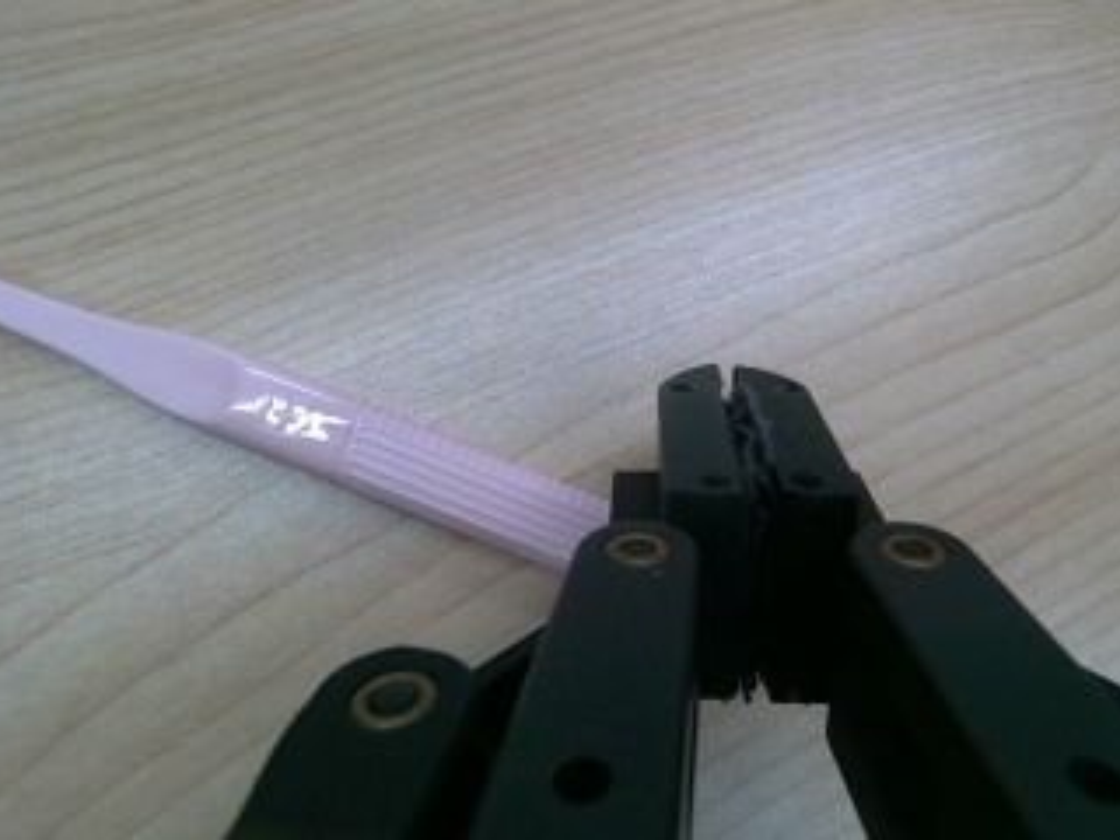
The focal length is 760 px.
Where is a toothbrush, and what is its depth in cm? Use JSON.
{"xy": [246, 400], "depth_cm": 11.3}
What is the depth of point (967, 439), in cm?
13.2
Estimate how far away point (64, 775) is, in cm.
10.3
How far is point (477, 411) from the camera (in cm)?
11.9
